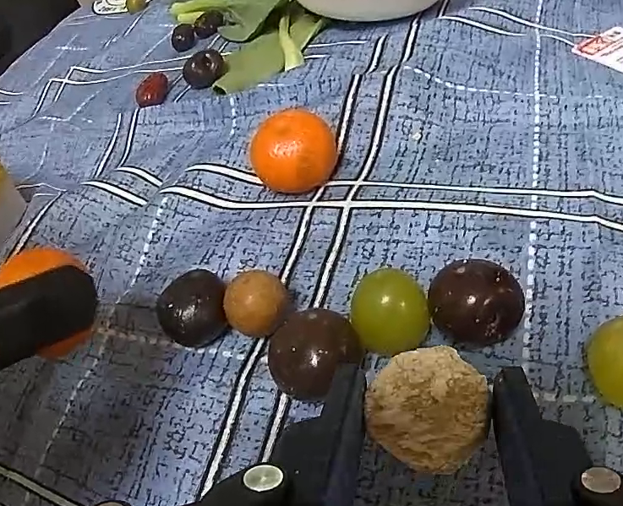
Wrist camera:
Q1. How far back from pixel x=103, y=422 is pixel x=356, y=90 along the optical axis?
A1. roughly 8.5 cm

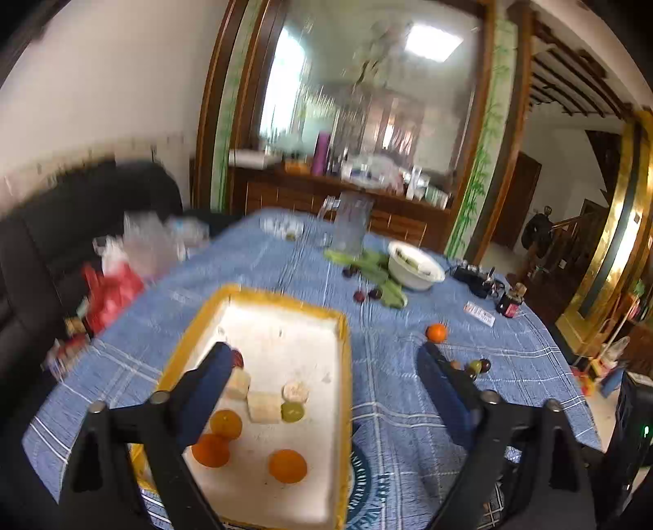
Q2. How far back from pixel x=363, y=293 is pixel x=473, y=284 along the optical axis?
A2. roughly 10.6 cm

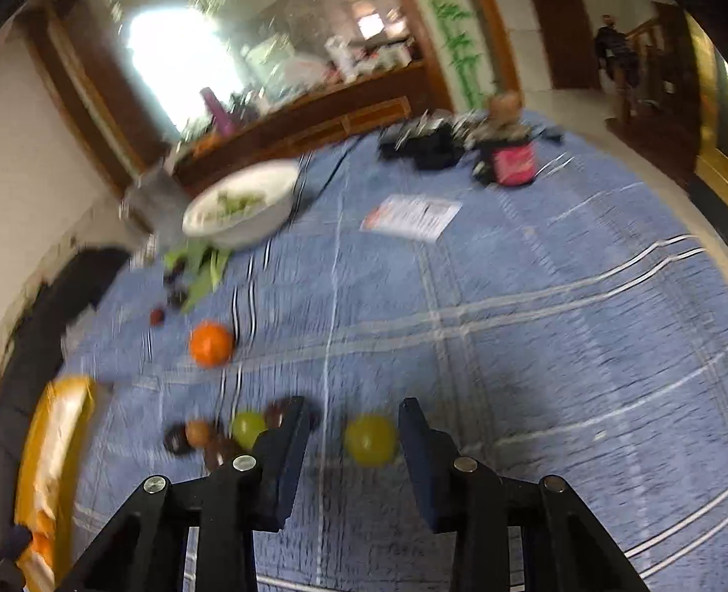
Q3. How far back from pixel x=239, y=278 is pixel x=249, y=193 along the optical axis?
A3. roughly 6.6 cm

